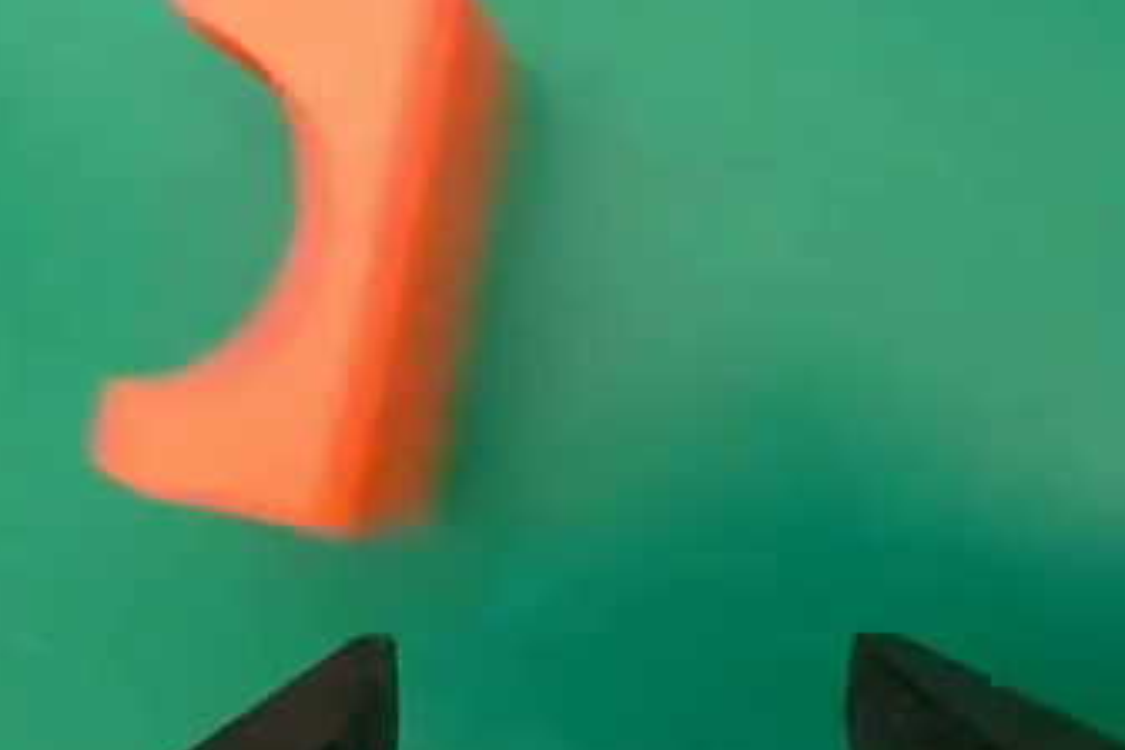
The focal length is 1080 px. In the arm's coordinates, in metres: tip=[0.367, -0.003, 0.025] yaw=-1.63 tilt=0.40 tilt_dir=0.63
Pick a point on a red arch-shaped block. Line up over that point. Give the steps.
Red arch-shaped block: pixel (316, 232)
Going straight down, the gripper lands at: (660, 620)
Gap right in the picture ~ -0.034 m
Gap up in the picture ~ 0.046 m
Picture right, in the arm's axes = (cos(yaw), sin(yaw)) = (cos(-1.63), sin(-1.63)) = (-0.059, -0.998)
Picture up, in the arm's axes = (-sin(yaw), cos(yaw)) = (0.998, -0.059)
Move = gap right * picture right + gap up * picture up = -0.034 * (-0.059, -0.998) + 0.046 * (0.998, -0.059) = (0.048, 0.031) m
Target = tip + move = (0.367, -0.003) + (0.048, 0.031) = (0.415, 0.028) m
Distance to move = sqrt(0.048**2 + 0.031**2) = 0.057 m
Lined up before moving (within 0.02 m)? 0.057 >= 0.02, so no
